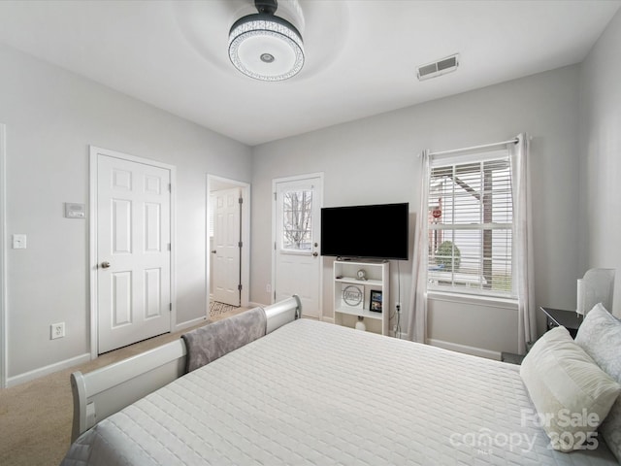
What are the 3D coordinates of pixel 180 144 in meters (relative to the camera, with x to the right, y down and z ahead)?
(-1.69, -1.16, 3.35)

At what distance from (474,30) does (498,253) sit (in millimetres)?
1965

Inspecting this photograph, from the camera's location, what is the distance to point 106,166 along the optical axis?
2.65 metres

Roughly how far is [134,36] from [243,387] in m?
2.58

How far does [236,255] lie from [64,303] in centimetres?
230

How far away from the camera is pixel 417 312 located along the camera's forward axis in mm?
2846

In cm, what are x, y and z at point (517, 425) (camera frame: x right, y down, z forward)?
(80, 74, 99)

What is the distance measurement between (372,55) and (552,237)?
230 centimetres

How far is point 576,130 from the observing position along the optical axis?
2.26 m

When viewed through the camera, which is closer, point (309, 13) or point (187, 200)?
point (309, 13)

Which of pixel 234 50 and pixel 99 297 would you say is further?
pixel 99 297

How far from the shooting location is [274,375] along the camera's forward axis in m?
1.34

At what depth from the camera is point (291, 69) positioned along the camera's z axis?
6.52 feet

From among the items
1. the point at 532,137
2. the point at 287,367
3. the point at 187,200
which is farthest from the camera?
the point at 187,200

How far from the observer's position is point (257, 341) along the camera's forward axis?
1747 mm

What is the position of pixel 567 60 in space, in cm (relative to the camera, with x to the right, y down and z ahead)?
(222, -149, 221)

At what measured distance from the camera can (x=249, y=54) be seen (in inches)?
72.7

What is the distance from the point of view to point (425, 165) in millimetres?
2852

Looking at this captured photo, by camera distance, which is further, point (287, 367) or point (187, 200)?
point (187, 200)

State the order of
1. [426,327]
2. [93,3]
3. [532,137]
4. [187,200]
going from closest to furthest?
[93,3], [532,137], [426,327], [187,200]

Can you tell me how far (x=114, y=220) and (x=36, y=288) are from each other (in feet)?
2.76

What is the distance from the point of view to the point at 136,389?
1.21 metres

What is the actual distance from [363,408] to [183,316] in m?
3.03
